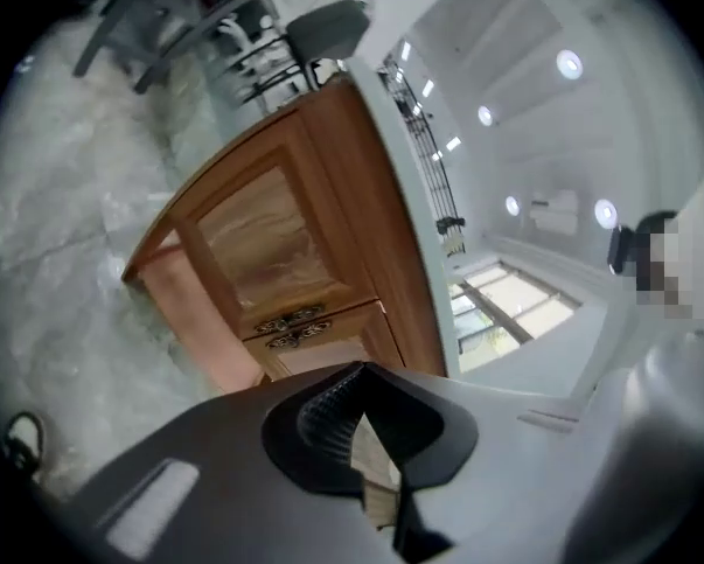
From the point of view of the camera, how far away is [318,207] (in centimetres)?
21.6

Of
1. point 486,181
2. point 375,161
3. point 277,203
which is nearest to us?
point 375,161

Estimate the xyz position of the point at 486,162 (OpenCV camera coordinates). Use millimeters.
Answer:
(4222, -3815, 4041)

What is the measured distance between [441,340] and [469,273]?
5.586 metres

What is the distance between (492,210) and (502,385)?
5.532 metres

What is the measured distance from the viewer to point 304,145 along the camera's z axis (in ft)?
0.591

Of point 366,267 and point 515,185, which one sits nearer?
point 366,267

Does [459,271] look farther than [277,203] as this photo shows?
Yes

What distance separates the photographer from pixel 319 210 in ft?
0.714

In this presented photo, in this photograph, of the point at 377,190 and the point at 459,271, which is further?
the point at 459,271

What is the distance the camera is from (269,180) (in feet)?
0.685

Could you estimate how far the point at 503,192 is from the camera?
162.33 inches

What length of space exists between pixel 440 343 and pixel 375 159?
30.2 cm

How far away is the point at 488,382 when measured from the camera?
6.313 feet

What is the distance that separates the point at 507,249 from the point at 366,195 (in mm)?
6734

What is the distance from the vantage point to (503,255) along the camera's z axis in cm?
440.2

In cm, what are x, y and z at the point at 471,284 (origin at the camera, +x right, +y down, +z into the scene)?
(332.0, 7.6, 431.5)

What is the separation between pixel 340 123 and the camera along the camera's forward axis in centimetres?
16.2

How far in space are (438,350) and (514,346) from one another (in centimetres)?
351.6

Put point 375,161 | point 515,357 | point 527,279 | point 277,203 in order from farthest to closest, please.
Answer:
point 527,279 → point 515,357 → point 277,203 → point 375,161

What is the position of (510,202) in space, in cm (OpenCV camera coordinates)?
(495.6, -250.7, 401.9)

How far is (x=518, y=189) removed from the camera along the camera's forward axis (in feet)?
11.687

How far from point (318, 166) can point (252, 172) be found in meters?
0.098
